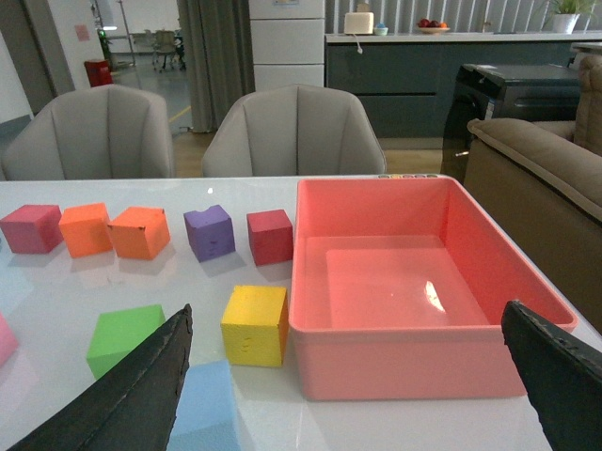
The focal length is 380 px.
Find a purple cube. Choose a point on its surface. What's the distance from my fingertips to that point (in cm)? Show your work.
Where the fingertips would meet: pixel (330, 314), depth ≈ 10.0 cm
Purple cube: pixel (210, 230), depth ≈ 56.1 cm
Ahead = object depth − fingertip depth = 56.1 − 10.0 = 46.1 cm
Right of the fingertips ≈ -14.4 cm
Down from the fingertips ≈ -2.1 cm
Distance = √(ahead² + right² + down²) = √(46.1² + (-14.4)² + (-2.1)²) = 48.3 cm
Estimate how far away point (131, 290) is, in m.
0.526
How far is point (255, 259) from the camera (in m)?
0.566
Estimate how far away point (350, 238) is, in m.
0.627
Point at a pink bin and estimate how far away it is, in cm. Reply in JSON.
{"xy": [406, 272], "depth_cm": 54.4}
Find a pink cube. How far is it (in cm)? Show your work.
Position in the image: (30, 229)
Edge pixels: (31, 205), (31, 253)
Apparent size = 253 − 205 = 48 px
Real size ≈ 7.9 cm
Distance = focal length × real size / apparent size = 380 × 7.9 / 48 = 62.5 cm
